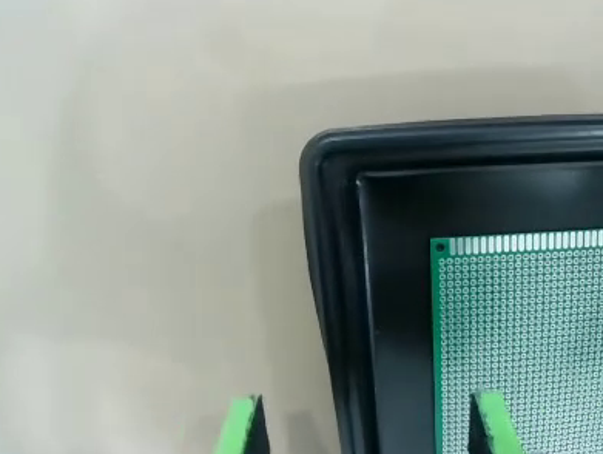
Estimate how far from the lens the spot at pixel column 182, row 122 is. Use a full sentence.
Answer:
As far as I can tell, the spot at pixel column 182, row 122 is 16.3 cm from the camera.
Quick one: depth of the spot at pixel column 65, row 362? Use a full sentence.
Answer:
Along the camera's viewing axis, the spot at pixel column 65, row 362 is 17.8 cm out.
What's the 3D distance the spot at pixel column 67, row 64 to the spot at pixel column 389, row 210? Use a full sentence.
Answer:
From the spot at pixel column 67, row 64 to the spot at pixel column 389, row 210 it is 11.0 cm.
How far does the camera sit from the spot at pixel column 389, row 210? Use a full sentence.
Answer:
Relative to the camera, the spot at pixel column 389, row 210 sits at a depth of 16.3 cm.
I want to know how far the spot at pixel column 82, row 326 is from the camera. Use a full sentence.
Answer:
Relative to the camera, the spot at pixel column 82, row 326 sits at a depth of 17.6 cm.
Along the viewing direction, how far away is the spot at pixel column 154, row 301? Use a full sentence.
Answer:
Measured from the camera, the spot at pixel column 154, row 301 is 17.3 cm away.
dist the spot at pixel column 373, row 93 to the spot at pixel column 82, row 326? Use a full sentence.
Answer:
The spot at pixel column 373, row 93 and the spot at pixel column 82, row 326 sit about 11.9 cm from each other.
